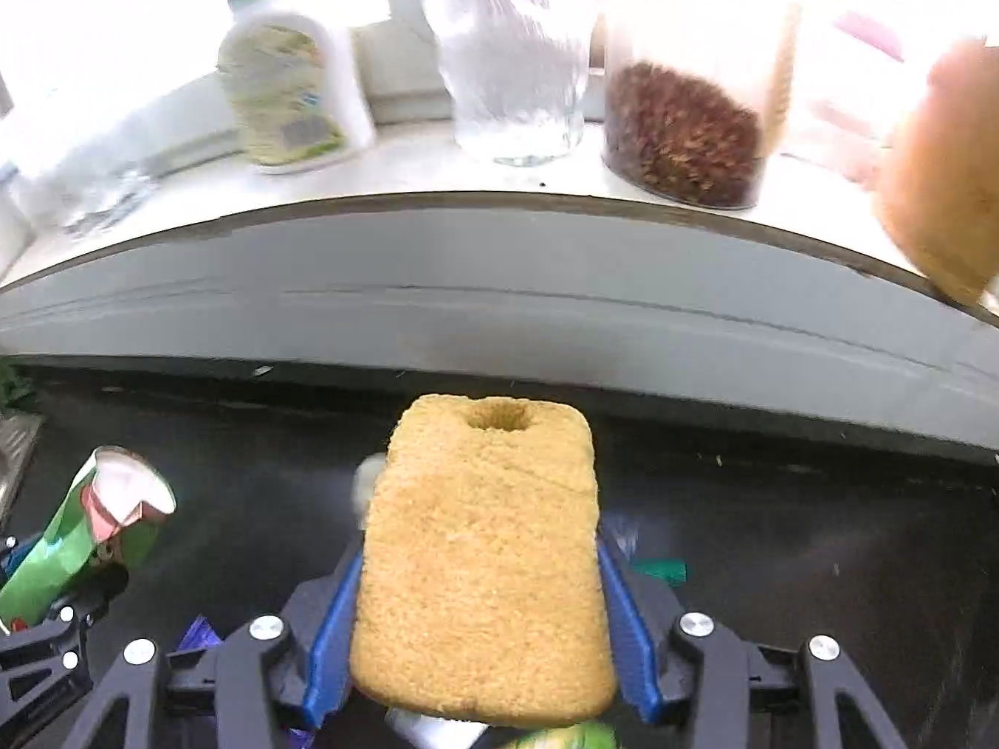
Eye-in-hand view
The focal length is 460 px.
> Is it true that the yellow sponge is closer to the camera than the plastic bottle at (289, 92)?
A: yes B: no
A
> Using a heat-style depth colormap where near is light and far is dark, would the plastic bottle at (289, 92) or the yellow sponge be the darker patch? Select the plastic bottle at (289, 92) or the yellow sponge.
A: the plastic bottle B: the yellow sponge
A
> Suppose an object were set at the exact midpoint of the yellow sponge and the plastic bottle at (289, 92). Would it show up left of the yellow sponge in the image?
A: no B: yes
B
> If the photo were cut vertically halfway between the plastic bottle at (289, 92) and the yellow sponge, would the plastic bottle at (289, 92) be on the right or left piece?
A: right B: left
B
